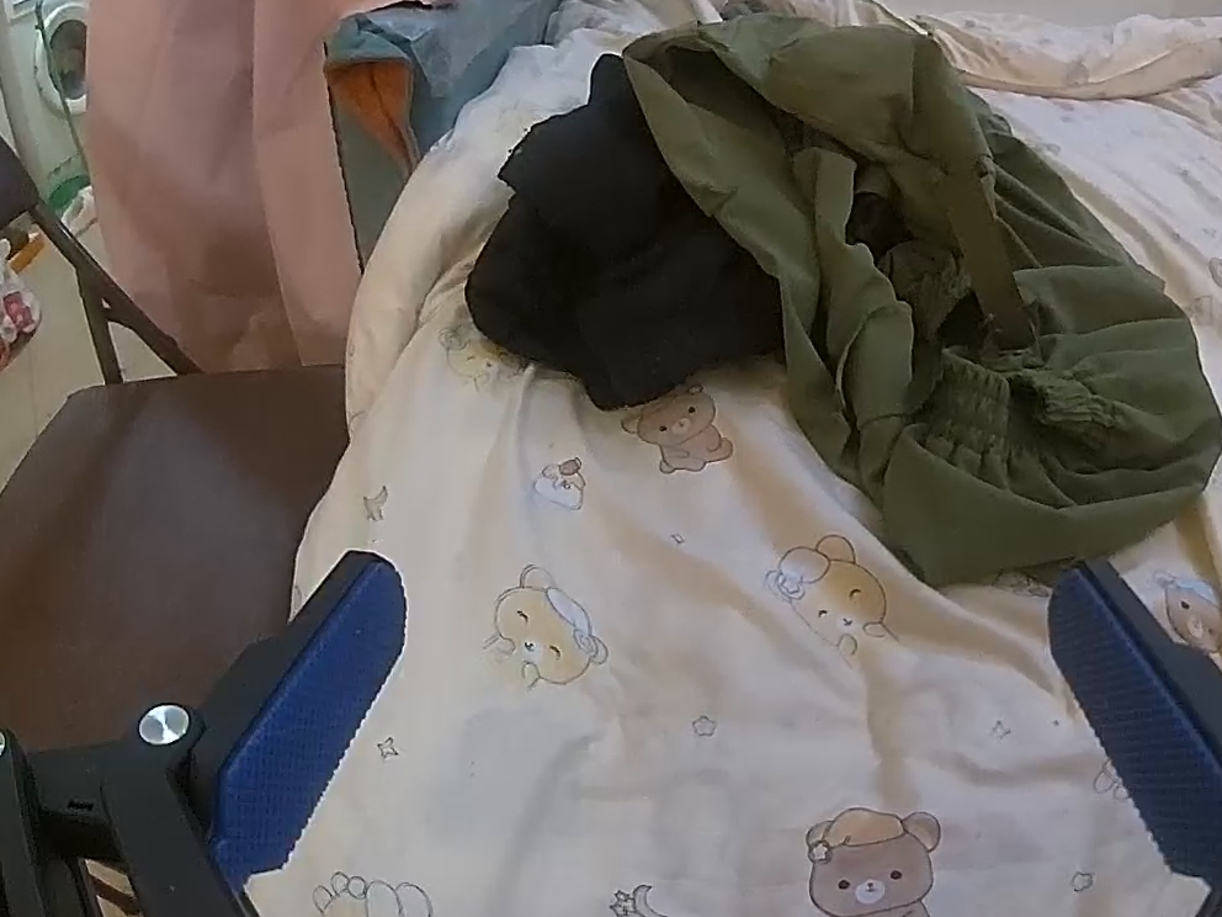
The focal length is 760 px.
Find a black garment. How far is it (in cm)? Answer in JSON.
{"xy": [609, 256], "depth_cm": 44.0}
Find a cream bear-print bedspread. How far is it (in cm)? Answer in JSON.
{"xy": [721, 725], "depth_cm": 29.0}
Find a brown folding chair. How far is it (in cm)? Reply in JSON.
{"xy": [104, 468], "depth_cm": 43.5}
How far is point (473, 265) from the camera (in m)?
0.46
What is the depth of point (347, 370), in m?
0.45
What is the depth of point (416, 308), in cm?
46.5
